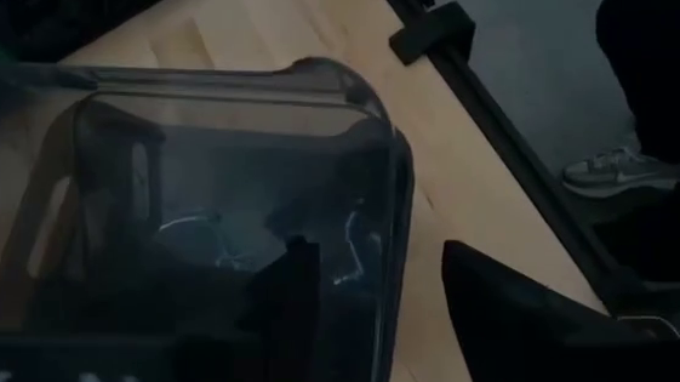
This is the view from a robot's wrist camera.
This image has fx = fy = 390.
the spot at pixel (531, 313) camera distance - 65 mm.
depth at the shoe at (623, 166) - 976 mm.
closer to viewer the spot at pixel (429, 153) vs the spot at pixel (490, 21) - The spot at pixel (429, 153).
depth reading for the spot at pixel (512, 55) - 1220 mm.
